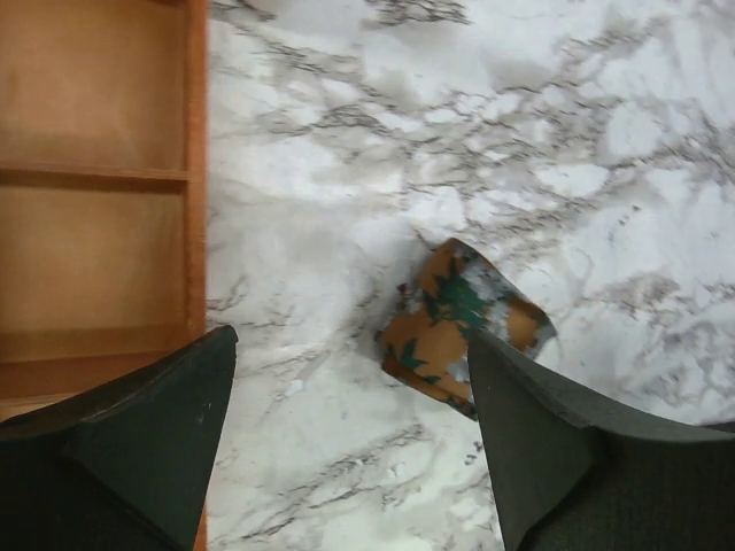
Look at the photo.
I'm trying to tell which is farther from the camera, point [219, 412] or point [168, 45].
point [168, 45]
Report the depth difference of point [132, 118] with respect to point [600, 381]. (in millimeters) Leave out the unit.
-173
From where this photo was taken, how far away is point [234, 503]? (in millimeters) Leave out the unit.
250
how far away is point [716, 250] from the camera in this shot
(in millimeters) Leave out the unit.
428
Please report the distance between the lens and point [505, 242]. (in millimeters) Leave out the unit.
311
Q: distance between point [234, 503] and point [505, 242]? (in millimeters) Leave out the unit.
235
